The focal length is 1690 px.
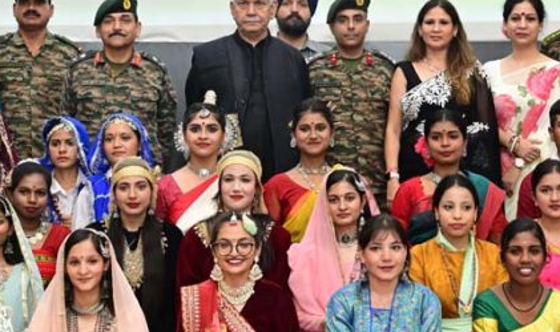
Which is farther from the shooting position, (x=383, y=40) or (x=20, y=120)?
(x=383, y=40)

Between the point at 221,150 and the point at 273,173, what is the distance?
394 mm

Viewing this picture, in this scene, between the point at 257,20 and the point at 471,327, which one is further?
the point at 257,20

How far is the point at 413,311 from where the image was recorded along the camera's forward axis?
22.6ft

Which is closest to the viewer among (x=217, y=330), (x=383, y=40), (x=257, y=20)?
(x=217, y=330)

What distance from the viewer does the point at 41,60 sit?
886 centimetres

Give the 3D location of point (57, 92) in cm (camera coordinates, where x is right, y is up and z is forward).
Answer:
(-116, 39, 883)

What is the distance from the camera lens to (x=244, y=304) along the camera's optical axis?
701 centimetres

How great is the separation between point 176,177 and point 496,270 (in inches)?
66.8

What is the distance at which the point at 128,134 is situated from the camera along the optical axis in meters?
8.06

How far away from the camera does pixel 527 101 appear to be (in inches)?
328

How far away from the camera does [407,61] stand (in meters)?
8.44

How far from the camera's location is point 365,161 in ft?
27.6

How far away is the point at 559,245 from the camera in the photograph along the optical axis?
7.33m

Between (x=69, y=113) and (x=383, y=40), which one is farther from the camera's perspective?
(x=383, y=40)

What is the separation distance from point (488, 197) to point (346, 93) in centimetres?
117

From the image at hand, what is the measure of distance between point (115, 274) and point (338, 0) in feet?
7.74

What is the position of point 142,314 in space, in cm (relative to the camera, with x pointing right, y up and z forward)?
(-58, -62, 712)

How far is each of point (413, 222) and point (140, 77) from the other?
6.04 feet

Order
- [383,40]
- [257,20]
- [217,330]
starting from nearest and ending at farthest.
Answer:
[217,330]
[257,20]
[383,40]

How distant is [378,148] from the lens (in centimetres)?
844

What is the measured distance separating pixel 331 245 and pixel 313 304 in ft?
0.95

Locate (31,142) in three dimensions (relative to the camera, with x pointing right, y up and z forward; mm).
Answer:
(-1284, 120, 8731)
